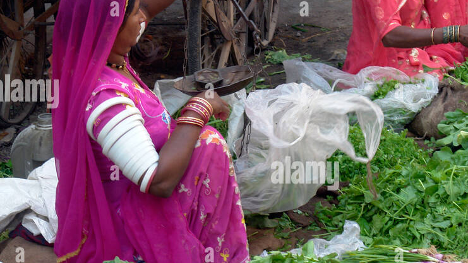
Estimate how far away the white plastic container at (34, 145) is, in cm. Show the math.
Edge pixels: (50, 113), (15, 177)
True span: about 35.7 cm
Span in the image = sqrt((50 - 15)^2 + (177 - 113)^2) = 73 px
Focal length: about 820 px
Distance = focal length * true span / span in the image = 820 * 35.7 / 73 = 401.0 cm
